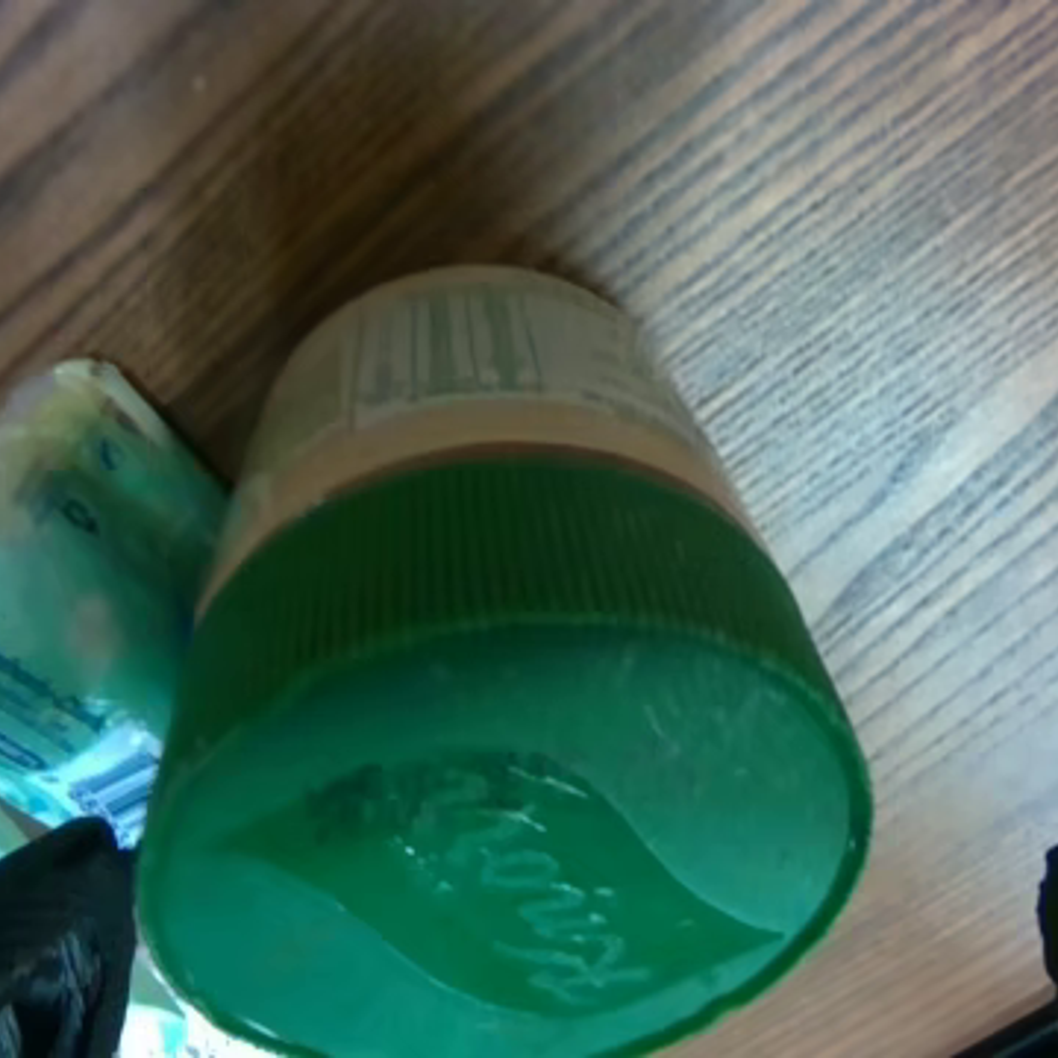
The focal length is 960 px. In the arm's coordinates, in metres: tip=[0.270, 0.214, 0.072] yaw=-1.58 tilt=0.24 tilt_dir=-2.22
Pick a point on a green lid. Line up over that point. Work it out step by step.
Green lid: pixel (509, 824)
Going straight down, the gripper lands at: (607, 874)
Offset right in the image ≈ -0.009 m
Offset up in the image ≈ 0.015 m
Image right, in the arm's axes = (cos(yaw), sin(yaw)) = (cos(-1.58), sin(-1.58)) = (-0.009, -1.000)
Image up, in the arm's axes = (-sin(yaw), cos(yaw)) = (1.000, -0.009)
Move = offset right × image right + offset up × image up = -0.009 × (-0.009, -1.000) + 0.015 × (1.000, -0.009) = (0.015, 0.009) m
Target = tip + move = (0.270, 0.214) + (0.015, 0.009) = (0.285, 0.223) m
Distance to move = √(0.015² + 0.009²) = 0.017 m
Lined up to begin with (within 0.02 m)? 0.017 < 0.02, so yes
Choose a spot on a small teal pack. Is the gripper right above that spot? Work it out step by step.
Small teal pack: pixel (1, 621)
Going straight down, the gripper lands at: (607, 874)
Offset right in the image ≈ -0.060 m
Offset up in the image ≈ 0.017 m
Image right, in the arm's axes = (cos(yaw), sin(yaw)) = (cos(-1.58), sin(-1.58)) = (-0.009, -1.000)
Image up, in the arm's axes = (-sin(yaw), cos(yaw)) = (1.000, -0.009)
Move = offset right × image right + offset up × image up = -0.060 × (-0.009, -1.000) + 0.017 × (1.000, -0.009) = (0.018, 0.060) m
Target = tip + move = (0.270, 0.214) + (0.018, 0.060) = (0.288, 0.274) m
Distance to move = √(0.018² + 0.060²) = 0.063 m
Lined up (within 0.02 m)? 0.063 ≥ 0.02, so no
